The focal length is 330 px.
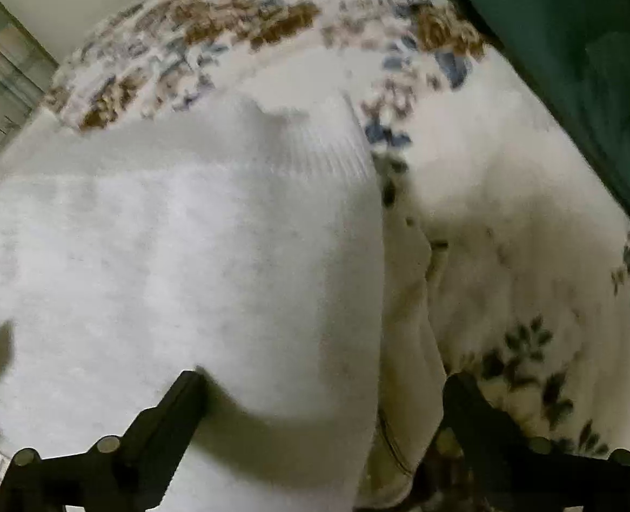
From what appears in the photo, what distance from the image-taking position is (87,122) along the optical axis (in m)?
0.51

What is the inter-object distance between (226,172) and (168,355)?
8.0 centimetres

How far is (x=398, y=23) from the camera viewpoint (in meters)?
0.40

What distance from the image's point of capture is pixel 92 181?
138mm

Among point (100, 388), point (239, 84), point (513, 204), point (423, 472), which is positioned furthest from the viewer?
point (239, 84)

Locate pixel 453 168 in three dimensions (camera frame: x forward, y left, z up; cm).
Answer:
(29.8, -13.5, 8.8)

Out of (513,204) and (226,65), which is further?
(226,65)

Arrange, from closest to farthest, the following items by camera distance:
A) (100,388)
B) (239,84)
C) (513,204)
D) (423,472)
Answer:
(100,388)
(423,472)
(513,204)
(239,84)

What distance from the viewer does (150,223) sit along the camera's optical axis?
134mm

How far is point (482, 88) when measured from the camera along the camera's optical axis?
32.7cm

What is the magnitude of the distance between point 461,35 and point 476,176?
0.857 feet

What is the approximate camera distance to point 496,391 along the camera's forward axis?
0.23m

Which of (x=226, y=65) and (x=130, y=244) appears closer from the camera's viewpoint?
(x=130, y=244)

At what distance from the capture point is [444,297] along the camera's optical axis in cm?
26.1

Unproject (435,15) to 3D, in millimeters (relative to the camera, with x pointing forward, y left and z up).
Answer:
(391, -181, 381)

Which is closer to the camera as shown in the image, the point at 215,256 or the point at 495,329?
the point at 215,256

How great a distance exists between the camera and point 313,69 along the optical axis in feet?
1.26

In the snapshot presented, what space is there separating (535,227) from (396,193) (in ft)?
0.46

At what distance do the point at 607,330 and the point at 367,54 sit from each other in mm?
425

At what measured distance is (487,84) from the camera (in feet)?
1.07

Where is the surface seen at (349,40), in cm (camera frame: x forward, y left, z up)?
(39.7, -4.6, 30.9)

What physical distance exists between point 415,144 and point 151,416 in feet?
1.06

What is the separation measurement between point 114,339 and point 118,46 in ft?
2.94
